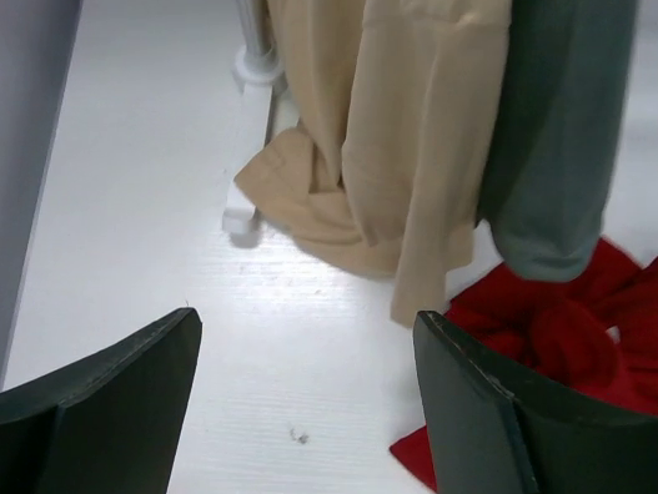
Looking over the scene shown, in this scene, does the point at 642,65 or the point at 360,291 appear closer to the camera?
the point at 360,291

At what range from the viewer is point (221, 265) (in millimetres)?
468

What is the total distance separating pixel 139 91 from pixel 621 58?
0.49 m

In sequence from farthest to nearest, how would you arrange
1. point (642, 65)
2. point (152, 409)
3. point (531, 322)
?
1. point (642, 65)
2. point (531, 322)
3. point (152, 409)

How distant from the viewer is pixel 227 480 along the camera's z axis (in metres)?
0.41

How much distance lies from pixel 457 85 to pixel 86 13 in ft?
1.87

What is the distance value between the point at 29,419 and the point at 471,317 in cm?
38.3

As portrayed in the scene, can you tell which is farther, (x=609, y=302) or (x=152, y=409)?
(x=609, y=302)

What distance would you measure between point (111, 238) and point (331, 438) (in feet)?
0.95

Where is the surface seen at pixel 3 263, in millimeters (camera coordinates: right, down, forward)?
(-333, 17, 489)

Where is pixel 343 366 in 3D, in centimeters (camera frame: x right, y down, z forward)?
(1.3, 10.6, 43.0)

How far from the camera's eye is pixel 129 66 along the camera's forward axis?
0.55 meters

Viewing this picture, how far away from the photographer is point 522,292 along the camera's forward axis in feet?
1.37

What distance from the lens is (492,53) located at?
0.562 ft

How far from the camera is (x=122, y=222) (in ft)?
1.61

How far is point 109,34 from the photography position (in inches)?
22.37

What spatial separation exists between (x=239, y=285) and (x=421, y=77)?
315mm

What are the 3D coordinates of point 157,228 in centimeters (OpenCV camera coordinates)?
(-17.1, -1.8, 48.5)

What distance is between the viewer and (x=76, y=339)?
455mm

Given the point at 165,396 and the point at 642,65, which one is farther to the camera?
the point at 642,65

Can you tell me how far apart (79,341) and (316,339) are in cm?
22.6

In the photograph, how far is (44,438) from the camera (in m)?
0.07

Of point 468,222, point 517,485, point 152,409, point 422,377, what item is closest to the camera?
point 517,485
